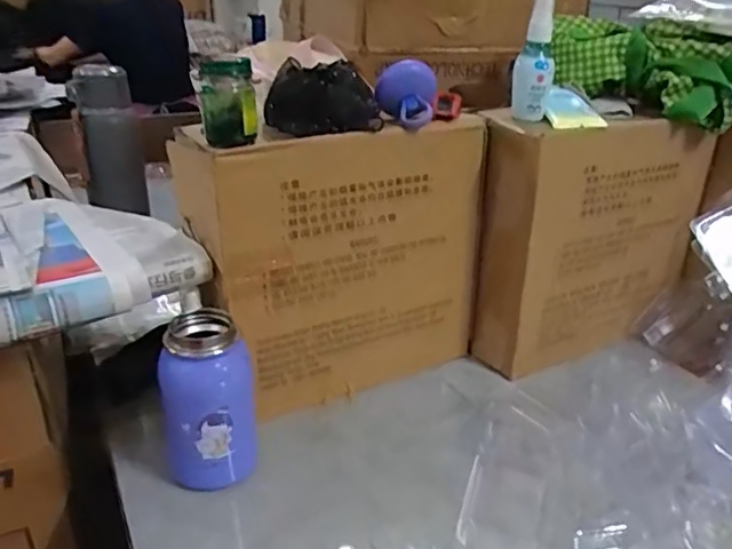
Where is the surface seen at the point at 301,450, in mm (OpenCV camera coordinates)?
(-59, 163, 607)

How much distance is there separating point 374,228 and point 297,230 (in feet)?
0.271

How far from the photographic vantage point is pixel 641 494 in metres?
0.539

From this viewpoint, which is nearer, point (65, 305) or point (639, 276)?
point (65, 305)

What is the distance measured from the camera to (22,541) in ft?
2.168

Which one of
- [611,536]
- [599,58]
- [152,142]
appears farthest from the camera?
[152,142]

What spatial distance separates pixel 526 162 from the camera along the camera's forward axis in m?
0.632

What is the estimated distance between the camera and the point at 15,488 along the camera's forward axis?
0.643 meters

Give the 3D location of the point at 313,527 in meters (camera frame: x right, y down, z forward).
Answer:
(-0.041, 0.204, 0.524)

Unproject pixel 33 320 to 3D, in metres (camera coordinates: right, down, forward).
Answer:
(-0.253, 0.036, 0.511)

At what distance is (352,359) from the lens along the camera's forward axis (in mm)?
691

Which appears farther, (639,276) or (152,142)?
(152,142)

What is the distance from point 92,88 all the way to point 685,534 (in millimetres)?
878

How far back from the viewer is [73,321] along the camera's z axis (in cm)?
52.9

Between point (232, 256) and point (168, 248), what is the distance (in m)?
0.057

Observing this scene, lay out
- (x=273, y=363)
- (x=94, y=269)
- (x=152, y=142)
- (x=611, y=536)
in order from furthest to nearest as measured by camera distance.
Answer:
(x=152, y=142), (x=273, y=363), (x=94, y=269), (x=611, y=536)

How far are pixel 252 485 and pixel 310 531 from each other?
0.254 feet

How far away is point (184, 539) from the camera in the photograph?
52.4 centimetres

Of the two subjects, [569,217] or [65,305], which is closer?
[65,305]

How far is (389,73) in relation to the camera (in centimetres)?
62.5

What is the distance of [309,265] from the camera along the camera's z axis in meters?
0.618

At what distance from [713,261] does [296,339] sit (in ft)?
1.587

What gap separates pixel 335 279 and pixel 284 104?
0.169 m
